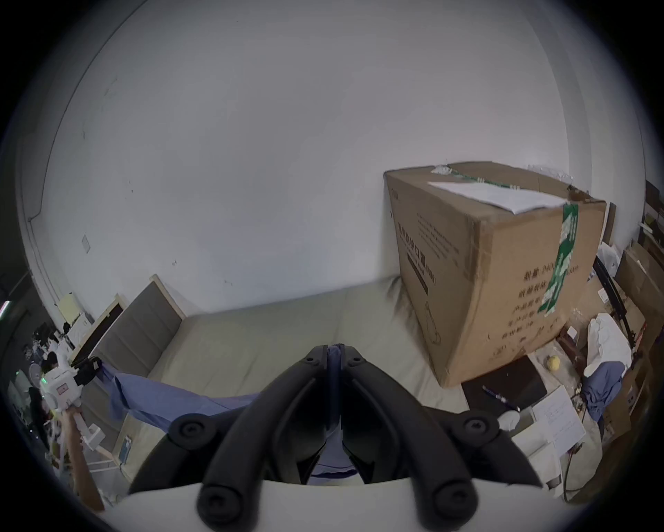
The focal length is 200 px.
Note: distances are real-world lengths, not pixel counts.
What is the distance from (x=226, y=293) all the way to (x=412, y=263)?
1.015 metres

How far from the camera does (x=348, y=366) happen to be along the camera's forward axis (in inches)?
3.26

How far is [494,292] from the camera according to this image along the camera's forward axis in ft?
0.836

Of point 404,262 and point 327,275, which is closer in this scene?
point 404,262

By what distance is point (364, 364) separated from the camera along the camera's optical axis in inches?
3.28

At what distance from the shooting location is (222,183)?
2.478 feet

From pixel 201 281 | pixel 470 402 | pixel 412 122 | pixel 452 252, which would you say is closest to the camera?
pixel 452 252

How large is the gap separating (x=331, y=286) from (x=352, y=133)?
2.387ft

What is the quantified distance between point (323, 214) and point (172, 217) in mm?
835

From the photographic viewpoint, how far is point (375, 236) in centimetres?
87.5

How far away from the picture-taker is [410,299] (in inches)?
31.13

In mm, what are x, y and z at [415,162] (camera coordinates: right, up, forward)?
(345, 428, 693)

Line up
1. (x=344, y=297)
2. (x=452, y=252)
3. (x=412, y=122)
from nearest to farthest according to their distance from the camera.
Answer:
(x=452, y=252), (x=412, y=122), (x=344, y=297)

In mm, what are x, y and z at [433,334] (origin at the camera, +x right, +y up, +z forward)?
(298, -198, 505)

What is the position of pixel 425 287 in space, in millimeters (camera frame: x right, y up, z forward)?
(275, -64, 536)

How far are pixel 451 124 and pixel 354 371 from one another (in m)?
0.948

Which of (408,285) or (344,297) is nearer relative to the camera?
(408,285)

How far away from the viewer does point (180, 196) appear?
77.4 centimetres

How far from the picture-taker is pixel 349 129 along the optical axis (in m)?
0.645

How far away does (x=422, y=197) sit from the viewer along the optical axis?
402mm

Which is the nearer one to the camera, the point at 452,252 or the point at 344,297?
the point at 452,252

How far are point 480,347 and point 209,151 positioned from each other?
46.15 inches

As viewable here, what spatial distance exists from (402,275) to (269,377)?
0.728m
